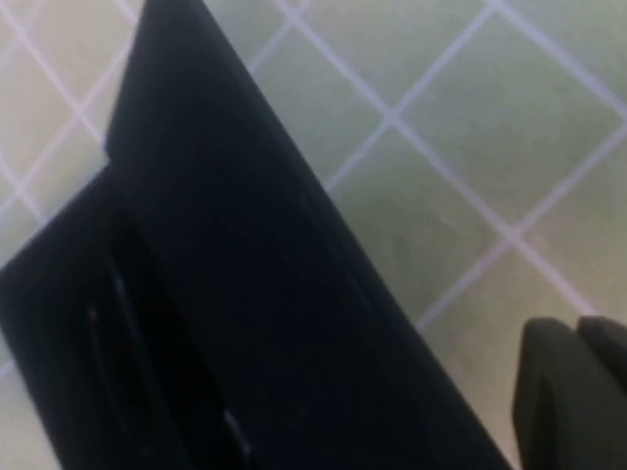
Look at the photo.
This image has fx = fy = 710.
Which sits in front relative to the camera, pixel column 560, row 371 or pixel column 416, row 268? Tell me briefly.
pixel column 560, row 371

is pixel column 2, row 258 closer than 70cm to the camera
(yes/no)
yes

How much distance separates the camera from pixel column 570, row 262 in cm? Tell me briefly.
Roughly 17.5cm.

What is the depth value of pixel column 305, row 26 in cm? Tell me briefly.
21.7cm or so.

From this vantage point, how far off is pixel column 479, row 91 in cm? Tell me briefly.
Looks like 18.9cm.

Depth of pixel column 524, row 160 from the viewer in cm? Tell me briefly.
The camera is 18.2cm from pixel column 524, row 160.

